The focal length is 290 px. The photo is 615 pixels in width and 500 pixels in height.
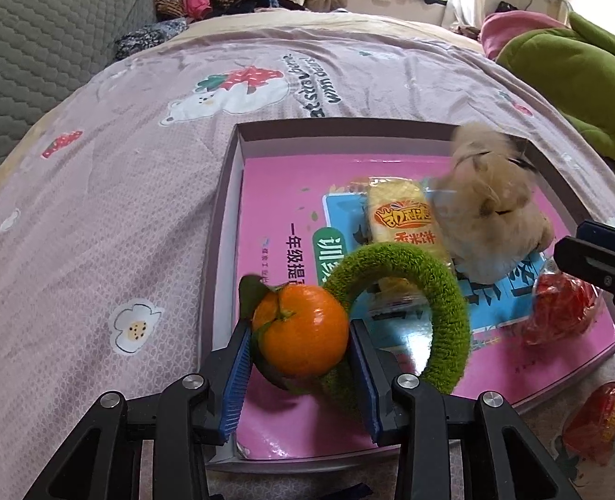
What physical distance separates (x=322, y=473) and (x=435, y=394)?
71 millimetres

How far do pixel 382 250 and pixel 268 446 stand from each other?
100 millimetres

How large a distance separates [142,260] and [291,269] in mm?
95

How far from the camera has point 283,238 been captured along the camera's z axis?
17.5 cm

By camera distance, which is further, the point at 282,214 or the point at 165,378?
the point at 282,214

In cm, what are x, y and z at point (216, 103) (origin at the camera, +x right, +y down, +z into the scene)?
(-10.2, -16.6, 28.4)

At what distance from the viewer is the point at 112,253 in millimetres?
160

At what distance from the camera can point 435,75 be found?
37.3 centimetres

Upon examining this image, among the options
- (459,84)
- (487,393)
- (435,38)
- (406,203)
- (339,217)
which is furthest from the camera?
(435,38)

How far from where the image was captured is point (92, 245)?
6.46 inches

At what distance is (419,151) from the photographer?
9.06 inches

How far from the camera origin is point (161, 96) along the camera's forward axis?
310mm

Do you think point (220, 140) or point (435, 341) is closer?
point (435, 341)

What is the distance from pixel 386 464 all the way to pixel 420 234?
4.60 inches

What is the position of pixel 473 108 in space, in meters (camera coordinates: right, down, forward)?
(0.229, -0.196, 0.313)

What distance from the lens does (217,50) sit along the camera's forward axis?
443mm

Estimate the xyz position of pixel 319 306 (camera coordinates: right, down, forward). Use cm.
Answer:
(0.5, 2.1, 10.6)

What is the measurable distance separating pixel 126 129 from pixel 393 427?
0.357m

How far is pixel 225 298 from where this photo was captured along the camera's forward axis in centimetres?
14.0

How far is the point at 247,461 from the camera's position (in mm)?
87

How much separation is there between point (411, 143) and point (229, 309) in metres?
0.199

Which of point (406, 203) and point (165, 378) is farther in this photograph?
point (406, 203)

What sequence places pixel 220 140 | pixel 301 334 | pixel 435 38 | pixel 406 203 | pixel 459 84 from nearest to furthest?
pixel 301 334 < pixel 406 203 < pixel 220 140 < pixel 459 84 < pixel 435 38
